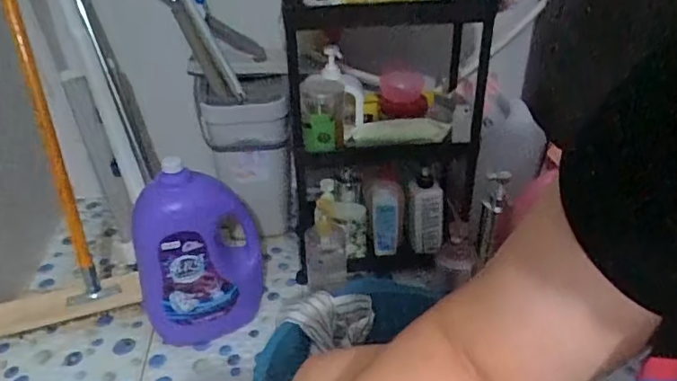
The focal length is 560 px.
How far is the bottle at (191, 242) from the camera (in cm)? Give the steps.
Edges: (177, 156), (177, 345)
Actual size ≈ 34.3 cm
Size in pixels = 345 - 156 = 189 px
Depth = focal length · actual size / size in pixels = 560 · 34.3 / 189 = 101.6 cm
